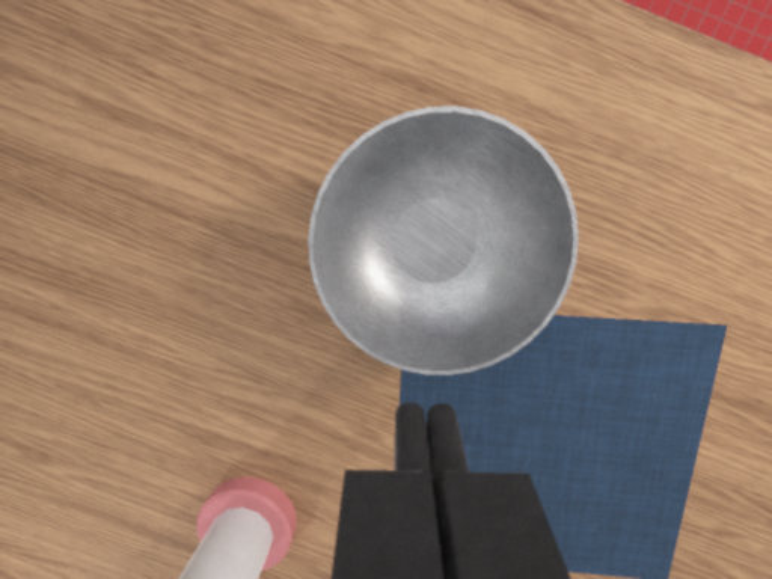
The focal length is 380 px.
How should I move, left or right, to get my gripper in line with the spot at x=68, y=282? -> left
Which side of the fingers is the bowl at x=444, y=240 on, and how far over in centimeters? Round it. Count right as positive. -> +3
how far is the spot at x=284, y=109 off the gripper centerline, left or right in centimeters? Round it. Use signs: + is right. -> -9
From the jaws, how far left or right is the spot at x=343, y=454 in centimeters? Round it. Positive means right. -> -5
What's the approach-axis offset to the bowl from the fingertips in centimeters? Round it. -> 21
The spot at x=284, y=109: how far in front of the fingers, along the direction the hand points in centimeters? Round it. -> 25
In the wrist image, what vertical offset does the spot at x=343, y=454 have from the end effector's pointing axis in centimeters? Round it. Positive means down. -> +21
